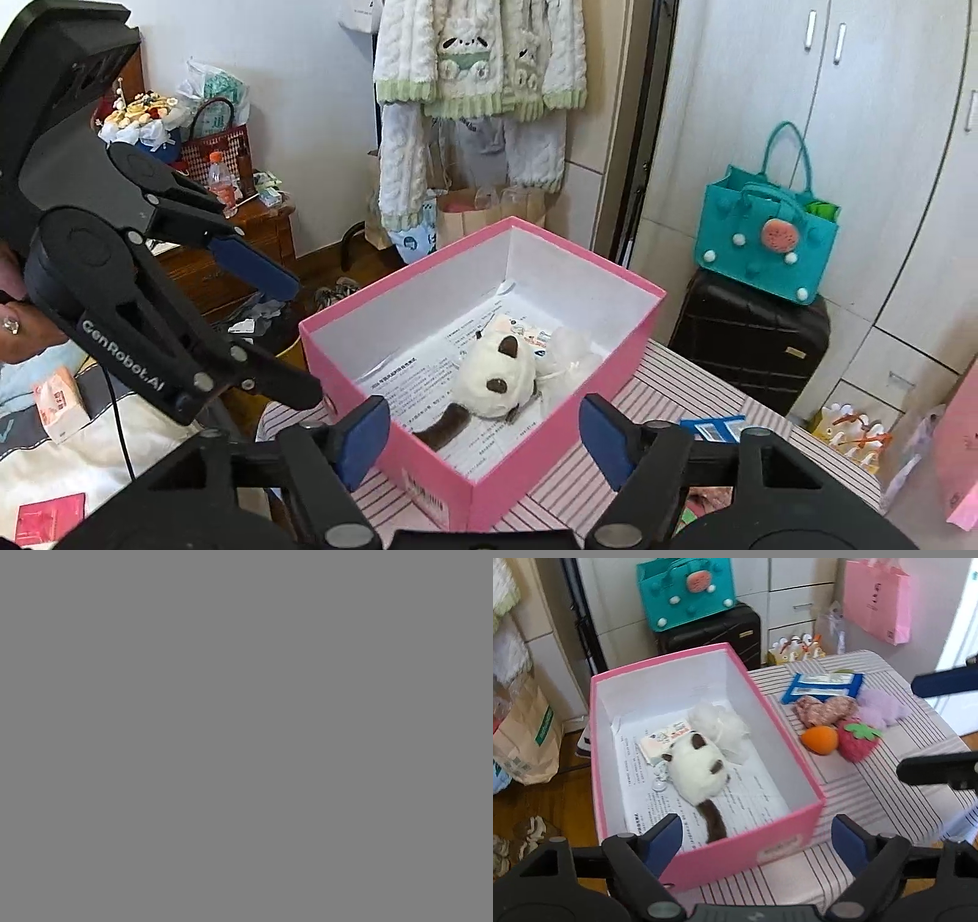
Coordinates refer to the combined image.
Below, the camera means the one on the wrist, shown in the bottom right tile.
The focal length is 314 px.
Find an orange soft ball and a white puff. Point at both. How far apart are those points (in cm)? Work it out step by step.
Orange soft ball: at (820, 738), depth ≈ 42.8 cm
White puff: at (719, 724), depth ≈ 41.8 cm
Gap in the image plane ≈ 14.0 cm
Depth gap = 42.8 − 41.8 = 1.0 cm
Straight-line distance = √(gap in the image plane² + depth gap²) = √(14.0² + 1.0²) = 14.0 cm
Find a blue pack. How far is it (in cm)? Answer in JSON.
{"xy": [822, 684], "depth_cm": 50.3}
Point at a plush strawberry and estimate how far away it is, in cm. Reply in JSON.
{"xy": [857, 739], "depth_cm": 41.7}
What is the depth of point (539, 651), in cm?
98.9
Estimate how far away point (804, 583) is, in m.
1.210
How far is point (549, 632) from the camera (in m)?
0.958
